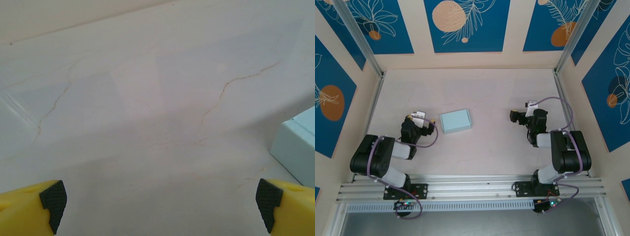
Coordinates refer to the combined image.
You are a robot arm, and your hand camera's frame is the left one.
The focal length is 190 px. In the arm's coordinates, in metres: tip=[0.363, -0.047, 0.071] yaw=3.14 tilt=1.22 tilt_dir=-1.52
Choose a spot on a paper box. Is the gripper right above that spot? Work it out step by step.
Paper box: pixel (298, 147)
Going straight down, the gripper lands at: (173, 223)
Gap right in the image ~ 0.086 m
Gap up in the image ~ 0.032 m
Image right, in the arm's axes = (cos(yaw), sin(yaw)) = (cos(3.14), sin(3.14)) = (-1.000, 0.002)
Image up, in the arm's axes = (-sin(yaw), cos(yaw)) = (-0.002, -1.000)
Move = gap right * image right + gap up * image up = 0.086 * (-1.000, 0.002) + 0.032 * (-0.002, -1.000) = (-0.086, -0.032) m
Goal = tip + move = (0.363, -0.047) + (-0.086, -0.032) = (0.277, -0.079) m
Length of the move = sqrt((-0.086)**2 + (-0.032)**2) = 0.092 m
Lined up (within 0.02 m)? 0.092 >= 0.02, so no
